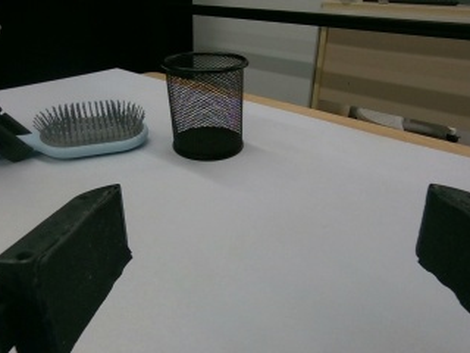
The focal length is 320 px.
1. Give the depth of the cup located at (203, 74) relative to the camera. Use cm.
about 29.7 centimeters
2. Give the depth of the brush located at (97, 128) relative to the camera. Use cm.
about 35.5 centimeters
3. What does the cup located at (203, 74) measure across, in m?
about 0.073 meters
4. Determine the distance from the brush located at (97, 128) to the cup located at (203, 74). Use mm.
about 145 millimeters
